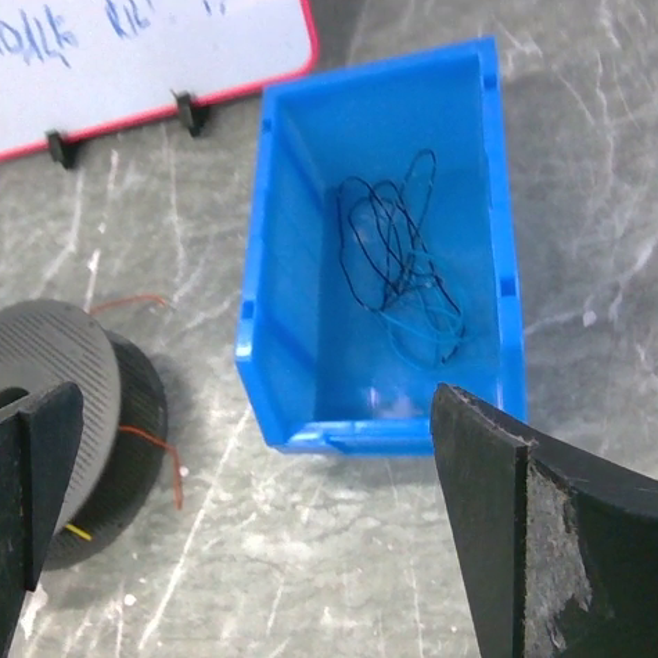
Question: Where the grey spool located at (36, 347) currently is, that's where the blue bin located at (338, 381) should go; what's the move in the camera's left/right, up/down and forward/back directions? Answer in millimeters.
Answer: 227 mm to the left; 23 mm up; 28 mm forward.

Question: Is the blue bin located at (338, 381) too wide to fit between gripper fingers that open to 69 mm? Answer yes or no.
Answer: Yes.

